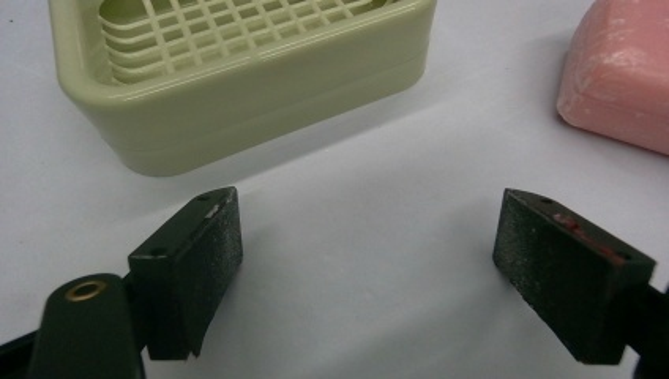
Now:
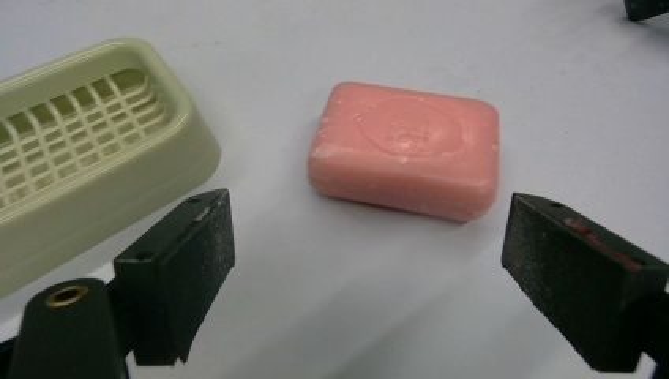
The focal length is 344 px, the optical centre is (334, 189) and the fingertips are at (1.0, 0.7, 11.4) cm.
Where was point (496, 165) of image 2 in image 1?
out of view
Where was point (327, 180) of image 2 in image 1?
[611, 100]
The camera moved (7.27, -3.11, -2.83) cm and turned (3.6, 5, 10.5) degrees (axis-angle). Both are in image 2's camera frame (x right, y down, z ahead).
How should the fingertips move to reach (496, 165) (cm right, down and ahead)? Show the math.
In image 1: out of view, so can't triangulate
Depth by eye ≈ 13.5 cm
Right of the camera = (x − centre x) × depth / focal length = (496 − 334) × 13.5 / 344 = 6.4 cm
Down from the camera = (y − centre y) × depth / focal length = (165 − 189) × 13.5 / 344 = -0.9 cm
From the fingertips = (right, down, depth) − fingertips = (6.4, -0.9, 13.5) − (1.0, 0.7, 11.4) = (5.4, -1.6, 2.1) cm
Between the fingers? no
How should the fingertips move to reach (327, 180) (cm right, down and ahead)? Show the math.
In image 1: (611, 100)
Lens distortion: small
With the camera's turn undone = (611, 100) rotated by (-3.6, -5, -10.5) degrees = (544, 85)
Parallax in x = 544 − 327 = 217 px
Pixels from centre = 544 − 334 = 210 px
Depth = (focal length × move right − pixels from centre × move ahead) / parallax = (344 × 7.27 − 210 × (-2.83)) / 217 = (2500.88 − (-594.3)) / 217 = 3095.18 / 217 = 14.3 cm
Right of the camera = (x − centre x) × depth / focal length = (327 − 334) × 14.3 / 344 = -0.3 cm
Down from the camera = (y − centre y) × depth / focal length = (180 − 189) × 14.3 / 344 = -0.4 cm
From the fingertips = (right, down, depth) − fingertips = (-0.3, -0.4, 14.3) − (1.0, 0.7, 11.4) = (-1.3, -1.1, 2.9) cm
Between the fingers? no
